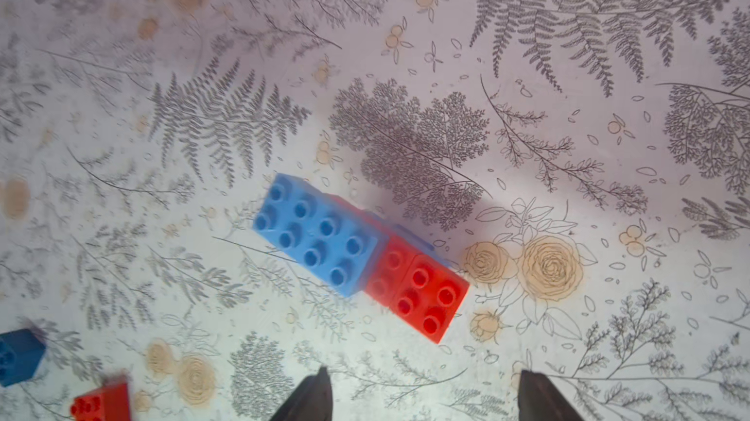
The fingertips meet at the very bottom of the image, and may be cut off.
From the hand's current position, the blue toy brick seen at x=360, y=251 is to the left.
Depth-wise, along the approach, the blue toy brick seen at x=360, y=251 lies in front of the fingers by 6.6 cm.
